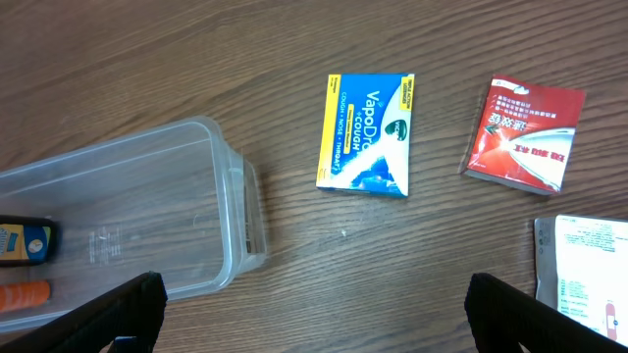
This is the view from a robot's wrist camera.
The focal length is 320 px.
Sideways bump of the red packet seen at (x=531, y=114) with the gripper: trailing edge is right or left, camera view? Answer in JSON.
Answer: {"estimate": "left"}
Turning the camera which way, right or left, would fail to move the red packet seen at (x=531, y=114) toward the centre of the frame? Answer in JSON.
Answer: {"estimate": "left"}
